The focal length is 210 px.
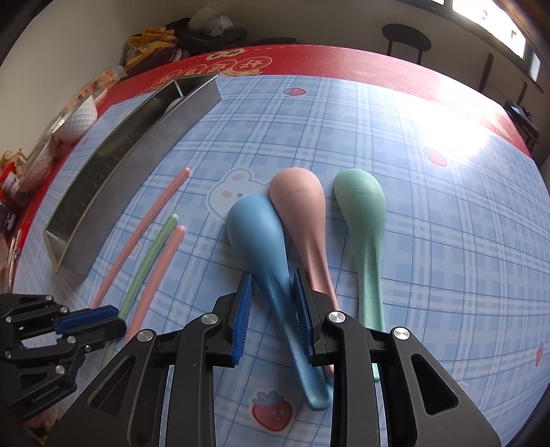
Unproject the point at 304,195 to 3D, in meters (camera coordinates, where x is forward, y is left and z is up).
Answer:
(0.133, -0.021, 0.021)

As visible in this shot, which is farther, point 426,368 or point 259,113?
point 259,113

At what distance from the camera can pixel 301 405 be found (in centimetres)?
9.2

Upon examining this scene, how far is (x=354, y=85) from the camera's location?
0.226m

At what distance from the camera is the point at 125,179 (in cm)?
16.6

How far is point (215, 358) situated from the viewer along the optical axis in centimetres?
6.4

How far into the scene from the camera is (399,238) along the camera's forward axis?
129mm

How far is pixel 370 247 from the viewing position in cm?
11.9

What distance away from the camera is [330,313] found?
0.079 m

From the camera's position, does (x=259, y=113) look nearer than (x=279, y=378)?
No

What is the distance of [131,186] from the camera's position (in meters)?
0.177

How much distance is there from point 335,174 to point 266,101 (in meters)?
0.138

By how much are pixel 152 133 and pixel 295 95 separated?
0.171 metres

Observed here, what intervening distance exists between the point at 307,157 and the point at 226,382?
0.180m

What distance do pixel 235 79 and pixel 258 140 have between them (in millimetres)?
177

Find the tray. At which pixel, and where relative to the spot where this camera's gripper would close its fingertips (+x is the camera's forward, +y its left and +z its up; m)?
(137, 144), offset (0.032, 0.128, 0.116)

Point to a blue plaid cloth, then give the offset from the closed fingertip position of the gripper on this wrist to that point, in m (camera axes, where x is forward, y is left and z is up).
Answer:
(429, 275), offset (-0.015, -0.108, 0.004)

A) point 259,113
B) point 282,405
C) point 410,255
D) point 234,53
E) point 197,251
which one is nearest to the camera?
point 282,405

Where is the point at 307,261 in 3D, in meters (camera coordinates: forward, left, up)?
(0.124, -0.022, -0.020)

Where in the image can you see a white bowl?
(77,116)
